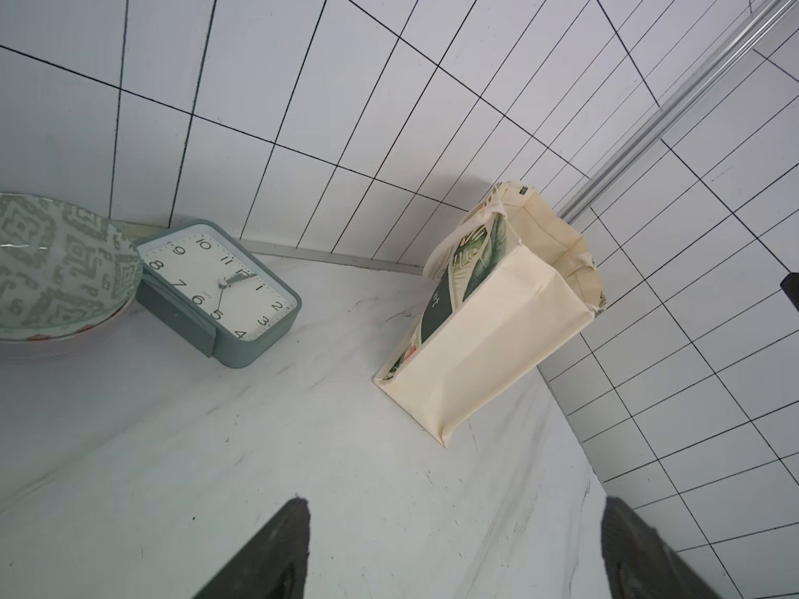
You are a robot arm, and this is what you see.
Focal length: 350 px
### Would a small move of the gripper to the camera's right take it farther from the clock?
yes

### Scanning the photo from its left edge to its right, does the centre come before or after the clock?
after

